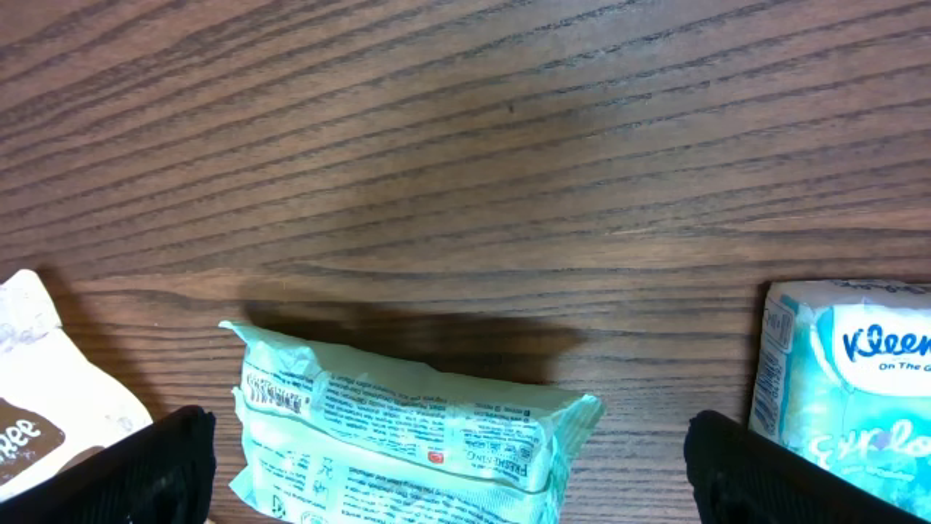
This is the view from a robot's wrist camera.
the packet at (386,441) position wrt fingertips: 24 mm to the left, 44 mm down and 41 mm forward.
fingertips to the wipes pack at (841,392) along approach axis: 28 mm.
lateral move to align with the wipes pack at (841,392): 102 mm to the right.
